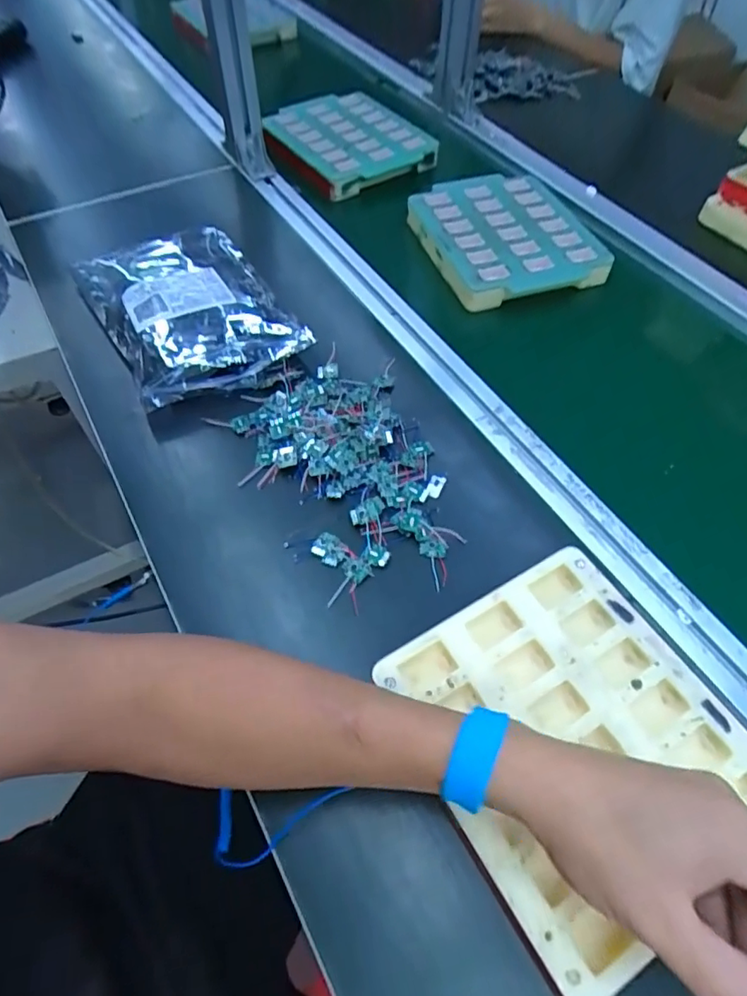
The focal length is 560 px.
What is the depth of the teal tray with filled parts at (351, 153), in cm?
78.5
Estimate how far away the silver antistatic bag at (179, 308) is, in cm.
56.7
